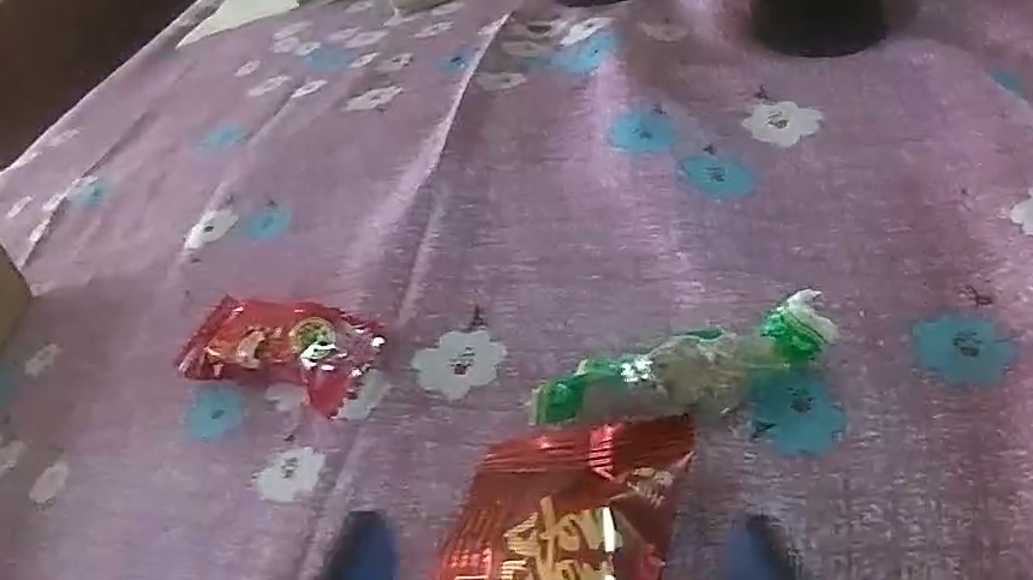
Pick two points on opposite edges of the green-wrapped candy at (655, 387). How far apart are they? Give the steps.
Physical size ≈ 7.1 cm
Endpoints: (537, 425), (835, 330)
Size in the image = √((835 − 537)² + (425 − 330)²) = 313 px
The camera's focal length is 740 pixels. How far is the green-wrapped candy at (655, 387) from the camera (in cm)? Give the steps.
Depth = focal length × physical size ÷ size in the image = 740 × 7.1 ÷ 313 = 16.8 cm
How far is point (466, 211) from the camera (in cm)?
24.0
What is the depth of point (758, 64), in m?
0.26
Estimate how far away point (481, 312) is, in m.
0.21
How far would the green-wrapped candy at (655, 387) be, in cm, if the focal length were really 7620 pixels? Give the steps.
Depth = focal length × physical size ÷ size in the image = 7620 × 7.1 ÷ 313 = 172.8 cm
